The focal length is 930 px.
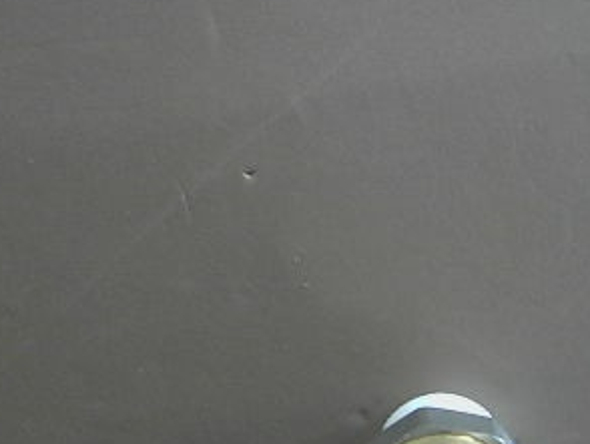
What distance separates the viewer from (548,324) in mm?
224

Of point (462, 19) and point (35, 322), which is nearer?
point (462, 19)

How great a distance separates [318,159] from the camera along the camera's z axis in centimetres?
22.4

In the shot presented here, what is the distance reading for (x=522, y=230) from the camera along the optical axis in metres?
0.221

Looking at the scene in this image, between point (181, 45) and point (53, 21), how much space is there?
3.1cm

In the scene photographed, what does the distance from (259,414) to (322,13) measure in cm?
9.9

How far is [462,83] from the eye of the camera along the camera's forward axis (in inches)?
8.57

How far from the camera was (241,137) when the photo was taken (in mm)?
226

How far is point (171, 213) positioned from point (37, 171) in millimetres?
34

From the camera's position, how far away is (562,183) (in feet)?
0.717

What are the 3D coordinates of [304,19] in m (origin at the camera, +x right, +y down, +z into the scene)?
(0.002, -0.048, 0.220)

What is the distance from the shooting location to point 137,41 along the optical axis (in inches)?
8.85

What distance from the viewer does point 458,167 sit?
22.1 centimetres

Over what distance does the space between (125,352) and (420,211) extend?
80mm

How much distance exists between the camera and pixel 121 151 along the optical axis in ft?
0.752

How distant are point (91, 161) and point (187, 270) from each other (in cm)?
3.5

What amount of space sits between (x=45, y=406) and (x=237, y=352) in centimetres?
5.0

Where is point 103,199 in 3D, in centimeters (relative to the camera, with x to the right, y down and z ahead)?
(-4.6, -0.6, 23.2)

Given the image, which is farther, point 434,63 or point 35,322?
point 35,322

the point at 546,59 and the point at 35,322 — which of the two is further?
the point at 35,322

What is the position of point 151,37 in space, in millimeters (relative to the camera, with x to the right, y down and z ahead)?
(-34, -44, 224)
